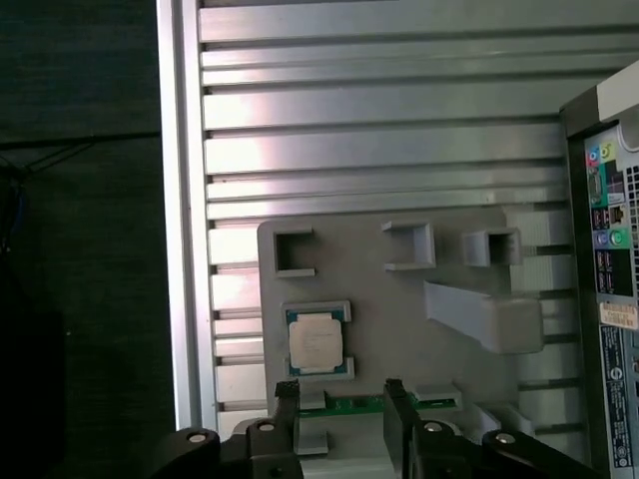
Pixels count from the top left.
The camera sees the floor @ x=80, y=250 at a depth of 118.4 cm.
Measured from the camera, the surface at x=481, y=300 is 21.8 cm away.
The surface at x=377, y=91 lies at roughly 35.4 cm from the camera.
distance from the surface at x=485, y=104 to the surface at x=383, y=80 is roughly 9.4 cm
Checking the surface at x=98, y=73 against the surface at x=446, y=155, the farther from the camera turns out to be the surface at x=98, y=73.
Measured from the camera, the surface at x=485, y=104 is 35.5 cm away.
